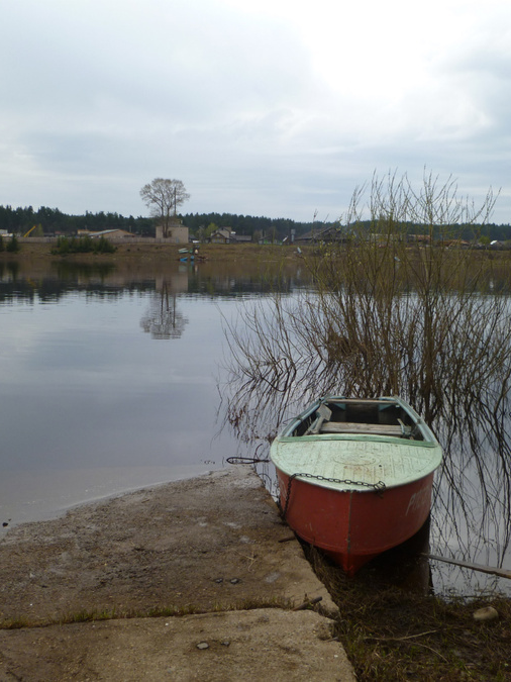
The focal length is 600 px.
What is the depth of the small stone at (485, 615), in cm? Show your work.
Edges: (472, 617), (497, 612)
True size ≈ 21.9 cm
Size in the image = √((497 - 472)² + (617 - 612)²) = 25 px
Depth = focal length · true size / size in the image = 600 · 21.9 / 25 = 525.6 cm
